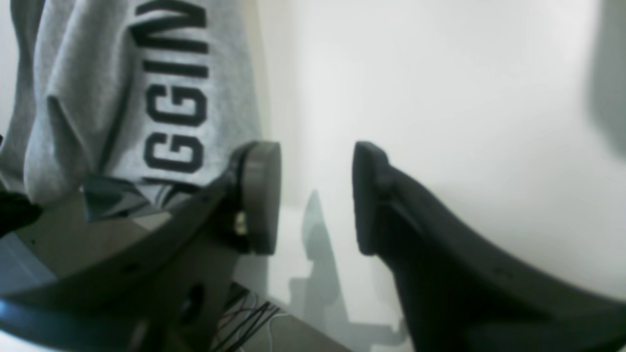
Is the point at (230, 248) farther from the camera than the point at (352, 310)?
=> no
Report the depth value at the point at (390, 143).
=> 17 centimetres
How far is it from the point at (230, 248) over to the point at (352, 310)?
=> 13 centimetres
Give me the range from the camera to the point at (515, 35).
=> 14 centimetres
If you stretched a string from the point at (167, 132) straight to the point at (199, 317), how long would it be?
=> 16 centimetres
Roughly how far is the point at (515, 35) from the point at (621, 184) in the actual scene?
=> 9 centimetres
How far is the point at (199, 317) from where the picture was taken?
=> 7 centimetres
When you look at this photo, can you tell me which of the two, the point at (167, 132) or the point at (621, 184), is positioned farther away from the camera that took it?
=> the point at (167, 132)
